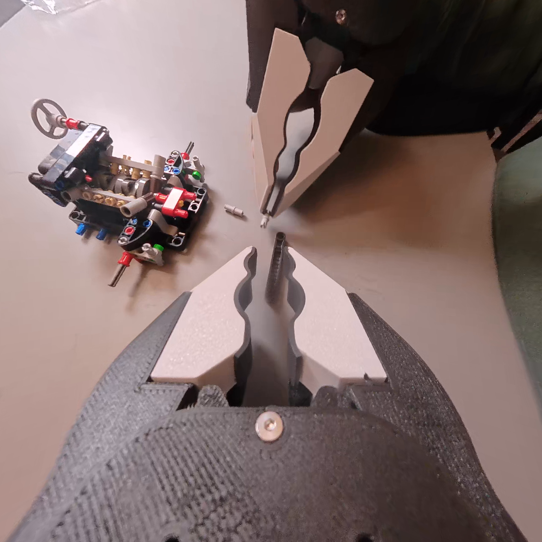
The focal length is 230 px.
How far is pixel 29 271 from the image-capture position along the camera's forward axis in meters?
0.157

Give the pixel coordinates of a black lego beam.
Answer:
[277,264]

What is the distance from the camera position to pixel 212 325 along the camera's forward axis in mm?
80

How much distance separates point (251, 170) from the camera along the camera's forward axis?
0.209 meters

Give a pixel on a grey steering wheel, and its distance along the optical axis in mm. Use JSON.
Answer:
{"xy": [48, 117], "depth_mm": 150}

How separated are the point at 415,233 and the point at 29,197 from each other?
12.50 inches

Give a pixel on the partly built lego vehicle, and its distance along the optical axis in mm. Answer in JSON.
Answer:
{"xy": [117, 193], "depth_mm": 153}

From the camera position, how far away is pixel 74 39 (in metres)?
0.261

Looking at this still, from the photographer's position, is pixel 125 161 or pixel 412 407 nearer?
pixel 412 407

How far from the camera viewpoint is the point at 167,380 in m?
0.063

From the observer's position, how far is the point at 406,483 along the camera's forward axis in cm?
4.3

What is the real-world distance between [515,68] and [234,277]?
339 mm

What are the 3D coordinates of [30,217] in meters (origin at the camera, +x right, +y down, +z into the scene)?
(-0.182, -0.040, 0.172)

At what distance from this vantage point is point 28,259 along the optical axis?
0.160 meters

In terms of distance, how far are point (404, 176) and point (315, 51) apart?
0.137 metres

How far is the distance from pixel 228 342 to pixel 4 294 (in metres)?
0.178

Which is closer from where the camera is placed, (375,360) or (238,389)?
(375,360)

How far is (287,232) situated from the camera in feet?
0.616

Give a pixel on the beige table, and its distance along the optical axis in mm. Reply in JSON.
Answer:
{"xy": [381, 264], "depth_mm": 184}

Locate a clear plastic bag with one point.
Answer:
(58, 4)

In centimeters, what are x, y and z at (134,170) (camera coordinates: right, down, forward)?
(-9.6, -7.1, 15.9)

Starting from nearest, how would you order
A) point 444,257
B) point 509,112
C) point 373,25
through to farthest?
point 373,25 → point 444,257 → point 509,112

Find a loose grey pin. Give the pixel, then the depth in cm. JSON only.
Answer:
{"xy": [234, 210], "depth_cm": 18.5}
